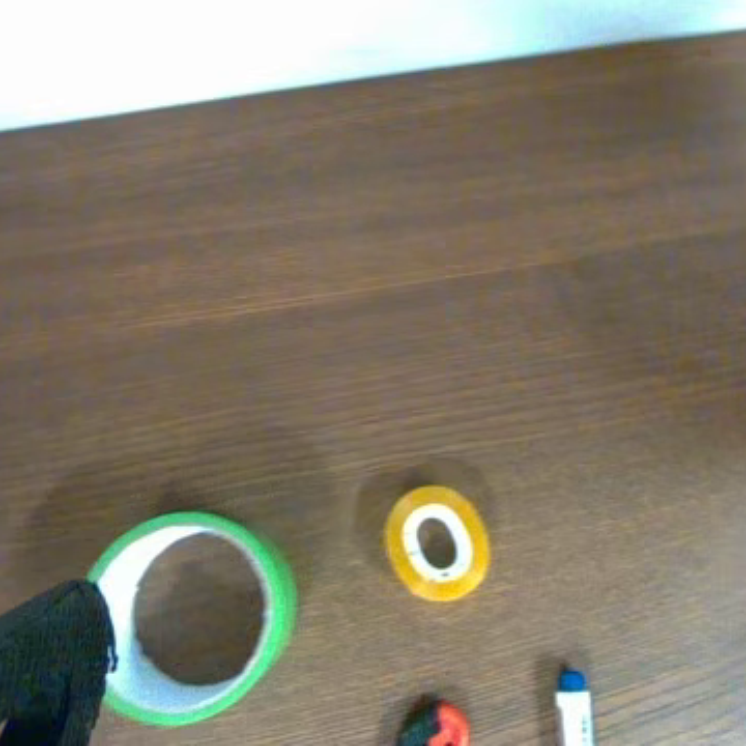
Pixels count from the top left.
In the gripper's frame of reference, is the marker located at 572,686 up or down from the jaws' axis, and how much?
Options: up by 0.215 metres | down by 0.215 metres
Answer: down by 0.215 metres
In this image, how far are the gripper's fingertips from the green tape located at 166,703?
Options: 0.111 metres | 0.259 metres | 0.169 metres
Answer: 0.259 metres
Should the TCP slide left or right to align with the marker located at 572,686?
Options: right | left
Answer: right
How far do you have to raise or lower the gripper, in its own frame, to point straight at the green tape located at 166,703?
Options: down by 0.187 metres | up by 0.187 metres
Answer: down by 0.187 metres
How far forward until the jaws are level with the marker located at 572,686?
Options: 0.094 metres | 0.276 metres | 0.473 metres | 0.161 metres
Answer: 0.161 metres
